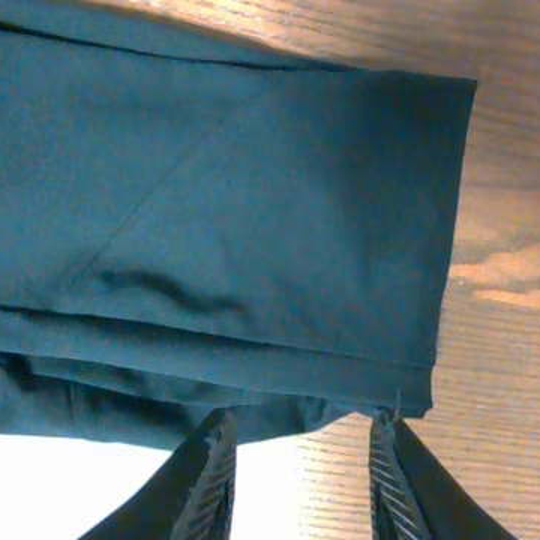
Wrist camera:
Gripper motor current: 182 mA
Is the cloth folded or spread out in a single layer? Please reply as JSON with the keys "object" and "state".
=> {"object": "cloth", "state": "folded"}
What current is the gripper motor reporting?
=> 182 mA
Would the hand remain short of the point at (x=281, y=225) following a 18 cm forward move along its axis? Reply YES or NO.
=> NO
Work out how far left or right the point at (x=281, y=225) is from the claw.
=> left by 1.1 cm
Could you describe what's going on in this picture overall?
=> A dark teal piece of fabric lies in folded layers on a surface with visible wood grain. Two black, ridged gripper fingers reach in from the bottom near the edge of the cloth. A bright white area fills the lower left corner.
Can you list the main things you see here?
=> Dark teal fabric, wooden surface, two black gripper fingers, white area
